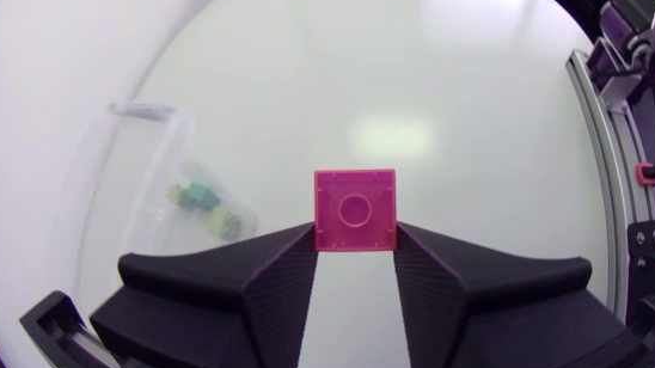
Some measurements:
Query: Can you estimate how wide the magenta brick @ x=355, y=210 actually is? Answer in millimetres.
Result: approximately 33 millimetres
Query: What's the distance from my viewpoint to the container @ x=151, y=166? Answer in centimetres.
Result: approximately 13.3 centimetres
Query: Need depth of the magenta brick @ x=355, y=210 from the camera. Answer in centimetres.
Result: approximately 10.9 centimetres
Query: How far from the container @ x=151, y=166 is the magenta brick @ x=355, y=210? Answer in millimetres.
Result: approximately 130 millimetres
